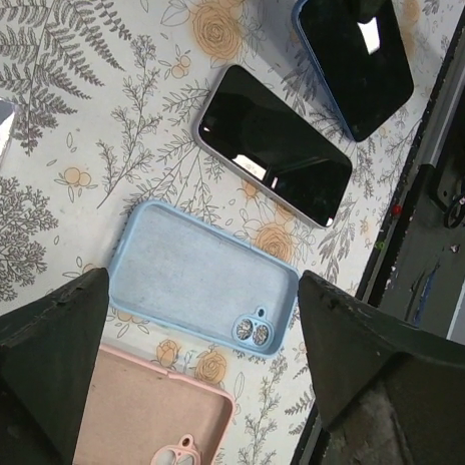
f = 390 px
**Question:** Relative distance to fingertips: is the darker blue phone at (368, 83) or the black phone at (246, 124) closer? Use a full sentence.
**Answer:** Comparing the darker blue phone at (368, 83) with the black phone at (246, 124), the fingertips are nearer to the black phone.

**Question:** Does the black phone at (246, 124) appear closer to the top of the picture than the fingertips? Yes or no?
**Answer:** Yes.

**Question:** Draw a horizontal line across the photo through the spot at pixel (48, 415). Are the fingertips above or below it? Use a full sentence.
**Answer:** In the photo, the fingertips are above the spot at pixel (48, 415).

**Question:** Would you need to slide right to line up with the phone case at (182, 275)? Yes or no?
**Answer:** No.

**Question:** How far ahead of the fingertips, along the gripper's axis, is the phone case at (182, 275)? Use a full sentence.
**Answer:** In the gripper's forward direction, the gap from the tips to the phone case at (182, 275) measures 7.2 cm.

